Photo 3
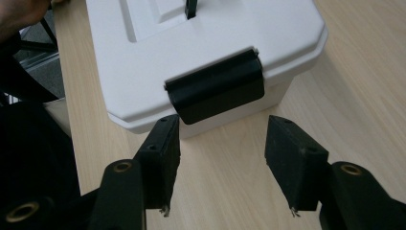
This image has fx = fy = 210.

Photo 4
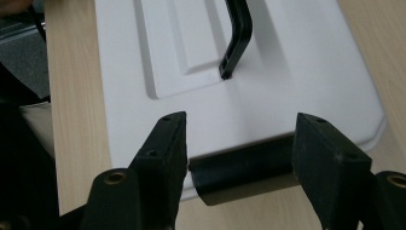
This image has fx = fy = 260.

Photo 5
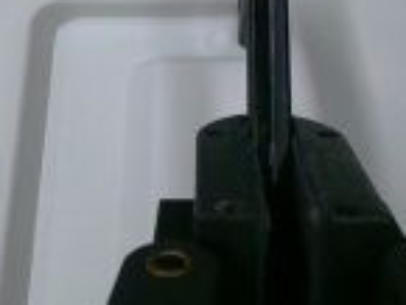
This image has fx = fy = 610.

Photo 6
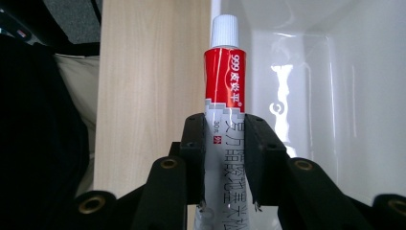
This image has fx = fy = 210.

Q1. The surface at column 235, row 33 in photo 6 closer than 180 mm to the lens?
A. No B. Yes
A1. B.

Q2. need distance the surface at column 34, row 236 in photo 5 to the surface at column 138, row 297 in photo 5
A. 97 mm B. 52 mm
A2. A.

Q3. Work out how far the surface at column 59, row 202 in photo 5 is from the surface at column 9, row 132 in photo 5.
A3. 23 mm

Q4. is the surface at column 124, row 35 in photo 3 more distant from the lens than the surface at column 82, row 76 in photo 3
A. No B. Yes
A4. A.

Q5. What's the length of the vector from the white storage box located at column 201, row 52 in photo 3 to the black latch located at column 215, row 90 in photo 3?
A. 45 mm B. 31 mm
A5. B.

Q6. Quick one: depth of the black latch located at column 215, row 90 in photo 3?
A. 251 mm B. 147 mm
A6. B.

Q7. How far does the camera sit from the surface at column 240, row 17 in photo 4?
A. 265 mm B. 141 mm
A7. B.

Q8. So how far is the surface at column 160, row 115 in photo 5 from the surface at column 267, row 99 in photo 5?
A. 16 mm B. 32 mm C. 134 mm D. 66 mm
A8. D.

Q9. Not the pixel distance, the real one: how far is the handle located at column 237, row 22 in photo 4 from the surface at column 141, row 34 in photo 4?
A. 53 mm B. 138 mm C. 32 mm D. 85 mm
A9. D.

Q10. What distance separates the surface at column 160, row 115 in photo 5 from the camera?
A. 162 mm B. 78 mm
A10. A.

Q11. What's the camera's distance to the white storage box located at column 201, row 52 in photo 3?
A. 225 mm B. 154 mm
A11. B.

